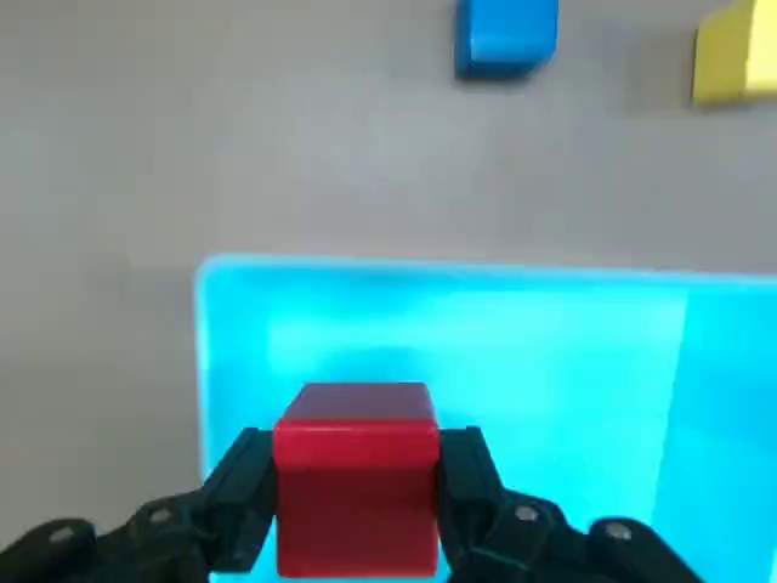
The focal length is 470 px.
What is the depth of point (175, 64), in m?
0.30
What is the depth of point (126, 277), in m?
0.32
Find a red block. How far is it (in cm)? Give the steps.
Location: (356, 474)
Edges: (276, 480), (435, 480)
Size in the image = 435 - 276 = 159 px
True size ≈ 4.2 cm
Distance = focal length · true size / size in the image = 470 · 4.2 / 159 = 12.4 cm
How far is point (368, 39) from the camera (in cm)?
29.9
